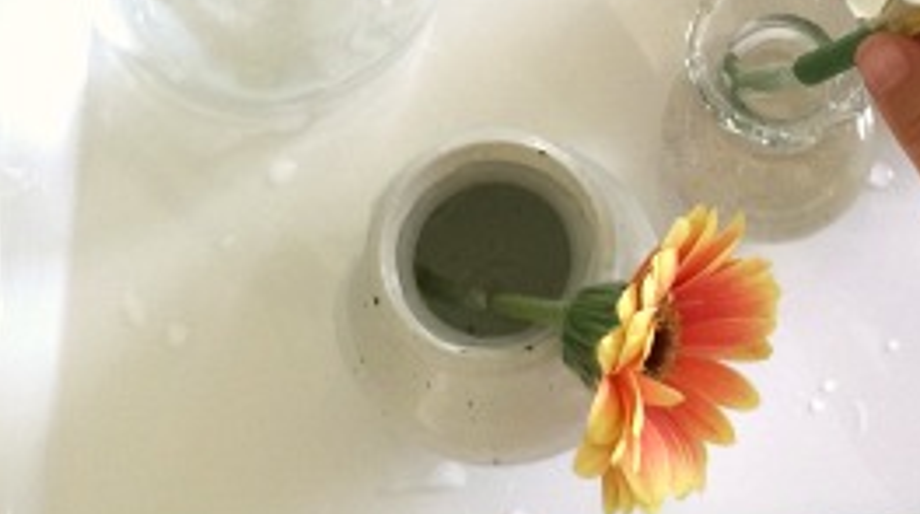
In this image, the depth of the small glass jar at (463, 257) is roughly 63.8cm.
Between the small glass jar at (463, 257) and the clear glass vase at (767, 110), the distance is 7.7cm.
Looking through the camera, the clear glass vase at (767, 110) is about 65.5cm away.
Between the spot at (904, 54) and the spot at (466, 19), the greater distance from the camera belongs to the spot at (466, 19).
